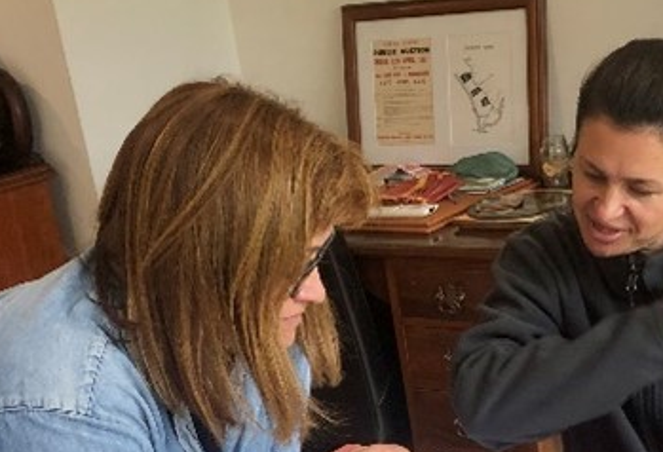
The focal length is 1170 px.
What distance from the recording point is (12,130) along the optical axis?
9.50 feet

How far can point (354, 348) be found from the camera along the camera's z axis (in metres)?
2.44

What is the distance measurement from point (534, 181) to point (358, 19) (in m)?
0.62

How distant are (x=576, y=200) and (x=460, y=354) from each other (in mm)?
246

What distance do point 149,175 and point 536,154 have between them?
177 centimetres

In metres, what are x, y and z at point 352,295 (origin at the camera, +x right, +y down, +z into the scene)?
(0.04, 0.14, 2.42)

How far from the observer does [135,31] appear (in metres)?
2.92

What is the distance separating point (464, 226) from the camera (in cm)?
244

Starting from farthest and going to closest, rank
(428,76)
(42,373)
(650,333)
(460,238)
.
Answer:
(428,76)
(460,238)
(650,333)
(42,373)

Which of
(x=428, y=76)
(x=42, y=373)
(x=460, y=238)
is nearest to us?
(x=42, y=373)

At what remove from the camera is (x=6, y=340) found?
1021 mm

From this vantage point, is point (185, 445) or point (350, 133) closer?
point (185, 445)

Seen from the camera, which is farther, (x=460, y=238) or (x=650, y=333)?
(x=460, y=238)

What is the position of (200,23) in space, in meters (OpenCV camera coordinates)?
(-0.34, -0.53, 3.08)

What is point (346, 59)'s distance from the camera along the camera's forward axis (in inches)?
116

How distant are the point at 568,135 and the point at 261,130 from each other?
1.74 meters

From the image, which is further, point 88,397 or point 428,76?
point 428,76

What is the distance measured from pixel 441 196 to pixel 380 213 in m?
0.15

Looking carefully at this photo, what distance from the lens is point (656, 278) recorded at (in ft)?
4.77

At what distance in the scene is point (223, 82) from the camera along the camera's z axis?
1.09 metres

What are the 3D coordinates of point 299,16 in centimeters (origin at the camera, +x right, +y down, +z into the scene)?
(-8, -54, 303)

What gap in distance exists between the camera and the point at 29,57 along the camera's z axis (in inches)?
113

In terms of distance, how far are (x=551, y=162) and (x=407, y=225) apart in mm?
377
